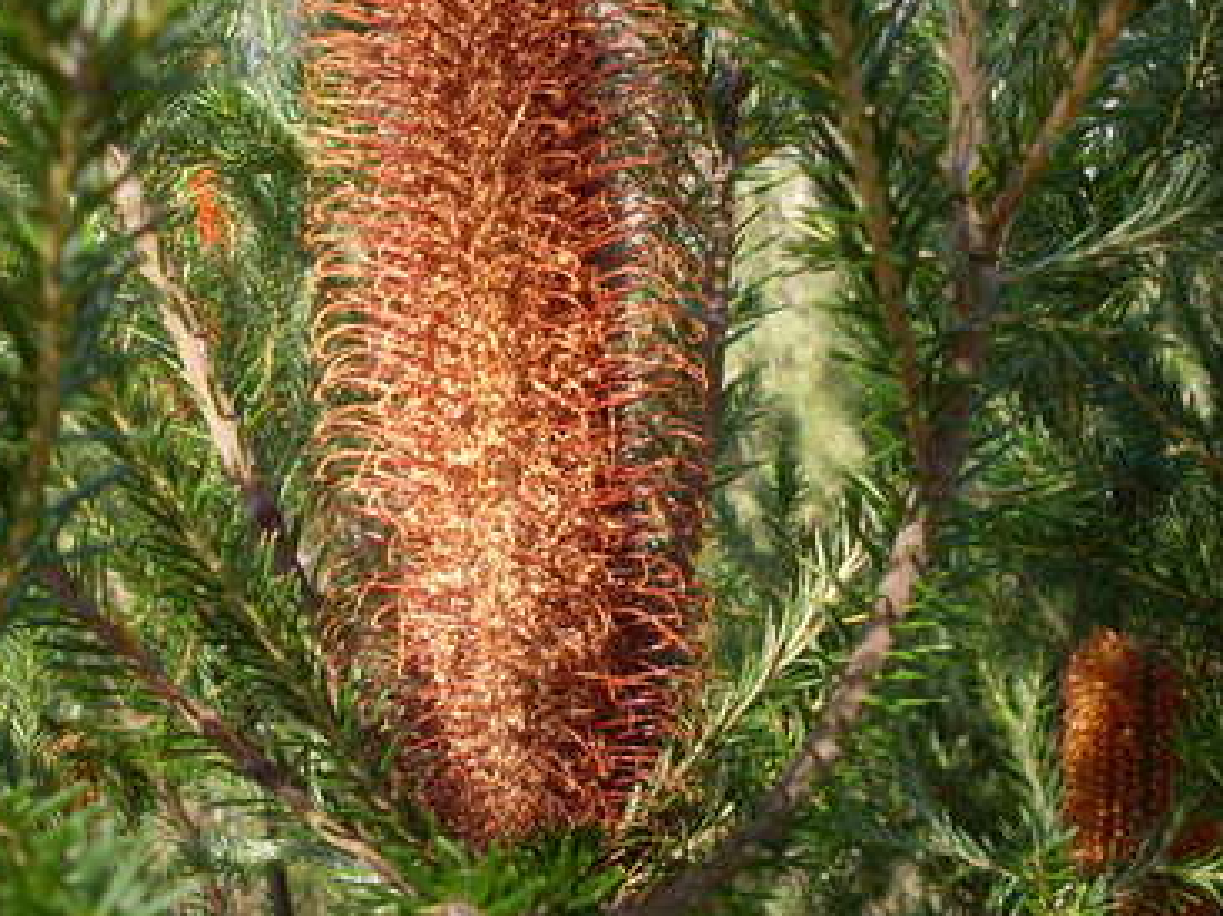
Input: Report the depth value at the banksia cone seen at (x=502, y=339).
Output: 291 mm
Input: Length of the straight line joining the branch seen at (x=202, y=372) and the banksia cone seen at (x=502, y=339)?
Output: 94 mm
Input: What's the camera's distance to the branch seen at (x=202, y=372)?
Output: 361 mm
